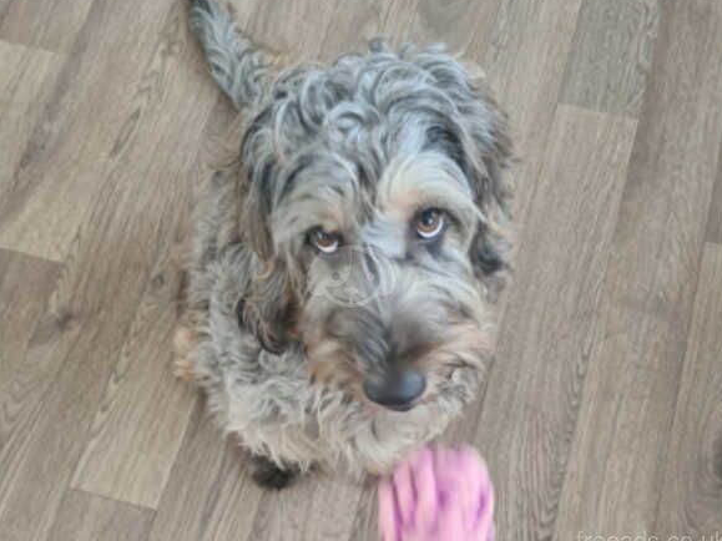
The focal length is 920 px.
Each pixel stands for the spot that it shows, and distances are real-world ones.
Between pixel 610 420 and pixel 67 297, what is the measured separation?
5.01ft

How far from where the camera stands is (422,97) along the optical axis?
1.69 metres

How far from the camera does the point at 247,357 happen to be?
6.71ft

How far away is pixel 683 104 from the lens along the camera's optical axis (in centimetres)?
279

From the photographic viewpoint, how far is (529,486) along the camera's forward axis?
240 centimetres

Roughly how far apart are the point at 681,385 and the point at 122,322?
154cm

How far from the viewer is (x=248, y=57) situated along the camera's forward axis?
258cm

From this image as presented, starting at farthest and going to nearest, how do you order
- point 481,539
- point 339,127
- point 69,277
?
point 69,277, point 481,539, point 339,127

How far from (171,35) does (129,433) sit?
124 centimetres

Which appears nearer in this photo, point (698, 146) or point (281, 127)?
point (281, 127)

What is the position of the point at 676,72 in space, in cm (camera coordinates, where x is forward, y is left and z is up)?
(282, -96, 60)

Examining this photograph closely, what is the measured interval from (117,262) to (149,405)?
1.40 feet

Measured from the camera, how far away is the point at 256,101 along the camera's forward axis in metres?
1.93

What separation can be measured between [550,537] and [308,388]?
2.66 ft

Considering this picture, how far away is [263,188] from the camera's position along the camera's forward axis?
1.71 metres

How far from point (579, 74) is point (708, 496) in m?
1.28

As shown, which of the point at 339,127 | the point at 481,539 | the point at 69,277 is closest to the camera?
the point at 339,127

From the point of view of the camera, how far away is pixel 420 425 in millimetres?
2135

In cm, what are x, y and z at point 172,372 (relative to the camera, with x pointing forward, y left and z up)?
(251, 51, -28)

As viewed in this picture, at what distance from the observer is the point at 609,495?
7.88 ft

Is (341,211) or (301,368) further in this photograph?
(301,368)

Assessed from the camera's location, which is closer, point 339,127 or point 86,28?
point 339,127

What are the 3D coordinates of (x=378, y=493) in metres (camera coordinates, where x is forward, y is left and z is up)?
(2.38, -0.04, -0.57)
